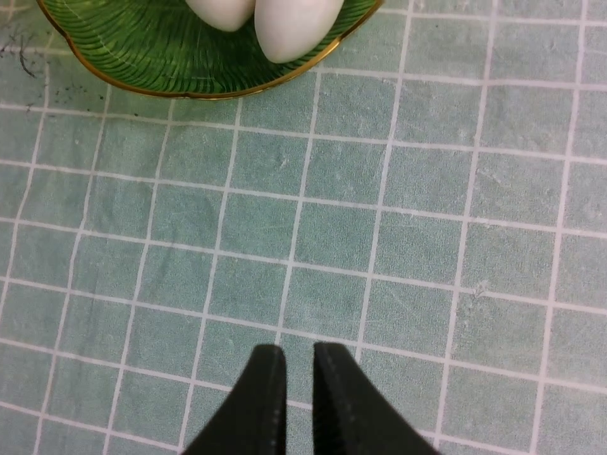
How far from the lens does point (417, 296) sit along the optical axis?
12.89 inches

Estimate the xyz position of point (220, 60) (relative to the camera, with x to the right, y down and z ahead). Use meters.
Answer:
(-0.054, -0.108, 0.370)

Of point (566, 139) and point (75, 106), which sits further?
point (75, 106)

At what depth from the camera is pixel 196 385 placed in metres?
0.343

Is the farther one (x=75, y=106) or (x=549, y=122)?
(x=75, y=106)

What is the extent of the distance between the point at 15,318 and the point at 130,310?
8.5cm

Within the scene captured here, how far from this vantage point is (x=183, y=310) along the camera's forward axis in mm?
353

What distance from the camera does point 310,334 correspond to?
1.101 feet

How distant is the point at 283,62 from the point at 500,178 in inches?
5.60

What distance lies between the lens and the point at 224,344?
0.344 m

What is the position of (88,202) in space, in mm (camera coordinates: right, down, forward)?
(-143, -17, 378)

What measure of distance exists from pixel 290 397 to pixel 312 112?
0.172 metres

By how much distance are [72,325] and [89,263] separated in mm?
41

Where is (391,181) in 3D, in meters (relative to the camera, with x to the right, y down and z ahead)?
(0.051, -0.027, 0.341)

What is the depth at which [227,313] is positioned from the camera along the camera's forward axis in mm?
348

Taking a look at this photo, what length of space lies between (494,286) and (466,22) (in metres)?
0.157

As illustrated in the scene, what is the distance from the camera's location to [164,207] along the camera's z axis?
367mm

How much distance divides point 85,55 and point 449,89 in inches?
8.71

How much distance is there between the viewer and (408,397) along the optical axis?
0.319 meters

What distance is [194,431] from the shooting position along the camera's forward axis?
0.338 meters
